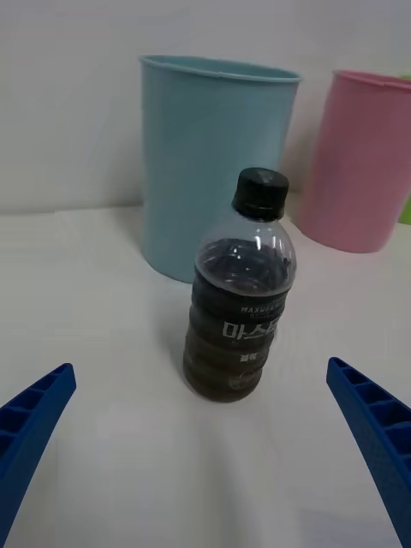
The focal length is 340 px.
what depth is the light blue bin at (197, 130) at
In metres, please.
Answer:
0.297 m
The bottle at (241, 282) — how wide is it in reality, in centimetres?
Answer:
6.3 cm
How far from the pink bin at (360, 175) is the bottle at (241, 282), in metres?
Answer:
0.329 m
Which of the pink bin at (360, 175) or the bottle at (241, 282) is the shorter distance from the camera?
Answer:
The bottle
